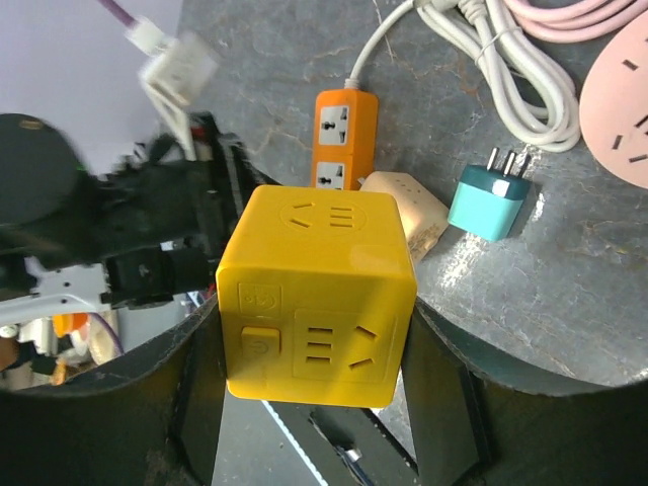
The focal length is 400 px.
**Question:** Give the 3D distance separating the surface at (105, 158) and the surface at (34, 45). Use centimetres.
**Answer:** about 20.0 centimetres

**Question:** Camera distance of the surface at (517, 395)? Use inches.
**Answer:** about 2.1 inches

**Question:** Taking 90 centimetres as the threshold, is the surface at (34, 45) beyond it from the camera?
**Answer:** no

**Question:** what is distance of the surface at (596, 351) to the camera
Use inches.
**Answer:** about 10.1 inches

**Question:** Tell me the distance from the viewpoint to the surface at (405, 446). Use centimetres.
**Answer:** about 37.1 centimetres

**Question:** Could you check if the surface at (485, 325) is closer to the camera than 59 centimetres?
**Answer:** yes

